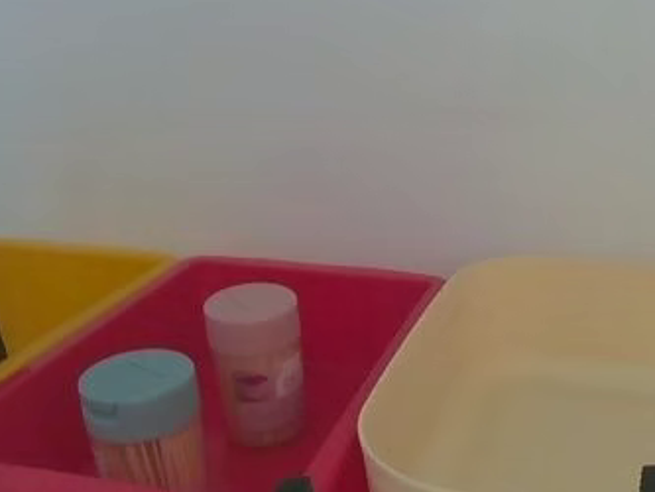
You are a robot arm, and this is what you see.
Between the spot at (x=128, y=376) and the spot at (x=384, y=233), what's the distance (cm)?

25.9

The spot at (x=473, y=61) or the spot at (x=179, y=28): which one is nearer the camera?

spot at (x=473, y=61)

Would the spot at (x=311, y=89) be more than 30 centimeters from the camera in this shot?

Yep.

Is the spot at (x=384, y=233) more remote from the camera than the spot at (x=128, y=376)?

Yep.

